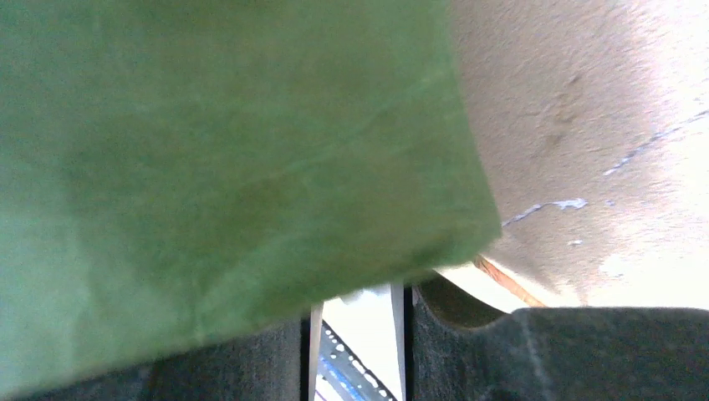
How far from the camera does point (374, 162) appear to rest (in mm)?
109

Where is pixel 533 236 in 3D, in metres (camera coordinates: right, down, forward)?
(0.055, 0.010, 0.115)

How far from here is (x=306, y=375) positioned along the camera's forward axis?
0.311 feet

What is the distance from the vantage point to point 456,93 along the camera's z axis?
0.357ft

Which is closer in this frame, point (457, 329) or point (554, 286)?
point (457, 329)

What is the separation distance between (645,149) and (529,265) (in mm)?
53

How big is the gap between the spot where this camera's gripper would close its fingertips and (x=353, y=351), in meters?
0.188

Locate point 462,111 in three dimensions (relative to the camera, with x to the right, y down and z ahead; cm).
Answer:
(3.1, -2.9, 11.1)

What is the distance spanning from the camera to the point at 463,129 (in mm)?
113

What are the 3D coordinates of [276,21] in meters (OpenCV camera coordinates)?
(-0.024, -0.052, 0.101)

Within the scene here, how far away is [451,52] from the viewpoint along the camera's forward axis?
104mm

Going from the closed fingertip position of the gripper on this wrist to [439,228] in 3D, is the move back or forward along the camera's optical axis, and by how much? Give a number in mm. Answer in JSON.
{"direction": "back", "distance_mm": 36}

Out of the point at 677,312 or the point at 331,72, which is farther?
the point at 331,72

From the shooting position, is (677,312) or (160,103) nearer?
(677,312)

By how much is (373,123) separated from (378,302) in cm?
14.1

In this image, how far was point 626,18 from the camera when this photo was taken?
7.2 centimetres

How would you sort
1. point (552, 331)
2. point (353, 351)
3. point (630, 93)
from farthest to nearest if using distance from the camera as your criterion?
1. point (353, 351)
2. point (630, 93)
3. point (552, 331)

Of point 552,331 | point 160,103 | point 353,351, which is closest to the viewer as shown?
point 552,331

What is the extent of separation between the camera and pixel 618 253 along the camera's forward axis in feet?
0.319

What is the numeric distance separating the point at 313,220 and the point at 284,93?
3.8 cm

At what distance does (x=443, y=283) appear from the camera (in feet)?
0.310

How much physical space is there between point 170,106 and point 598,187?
119 mm

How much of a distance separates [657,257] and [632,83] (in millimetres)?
45

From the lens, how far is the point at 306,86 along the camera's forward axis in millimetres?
106

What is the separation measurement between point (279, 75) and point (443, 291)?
0.247 ft

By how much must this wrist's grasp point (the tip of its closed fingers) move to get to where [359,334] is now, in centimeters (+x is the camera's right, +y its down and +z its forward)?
(0.0, 8.2, 12.4)

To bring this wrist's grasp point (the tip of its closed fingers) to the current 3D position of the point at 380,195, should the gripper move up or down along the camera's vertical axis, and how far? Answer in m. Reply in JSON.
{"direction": "up", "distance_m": 0.019}
